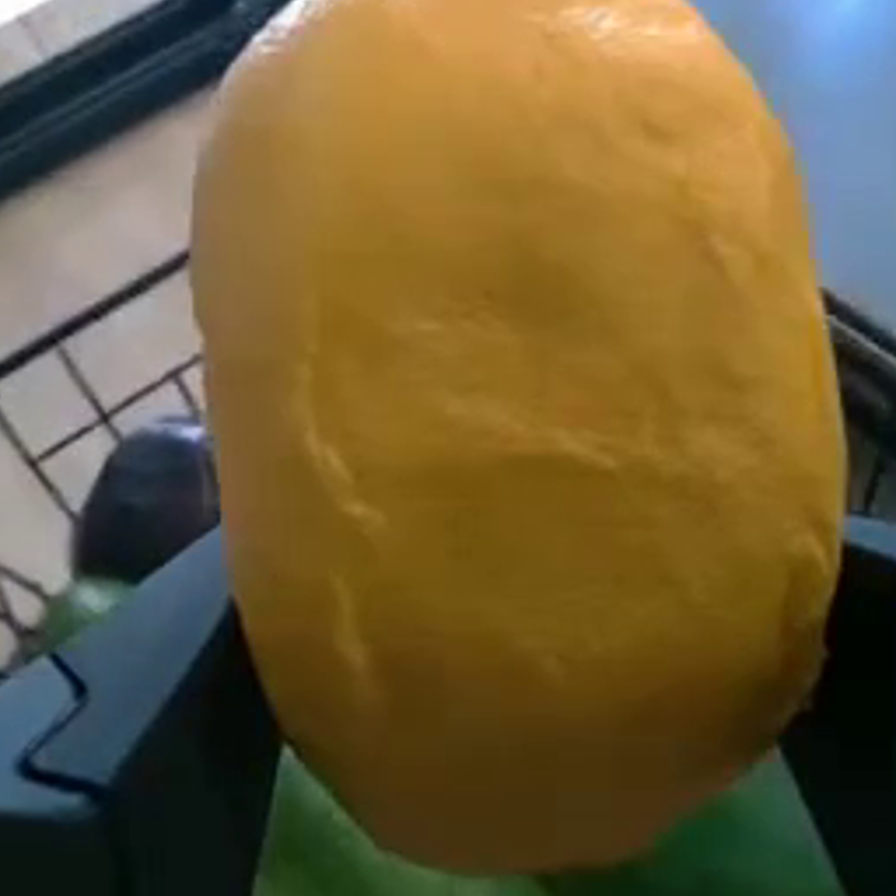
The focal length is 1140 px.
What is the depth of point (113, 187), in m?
0.586
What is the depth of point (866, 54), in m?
1.873
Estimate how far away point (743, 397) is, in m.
0.078
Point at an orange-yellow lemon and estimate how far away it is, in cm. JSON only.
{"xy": [516, 358], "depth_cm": 7.7}
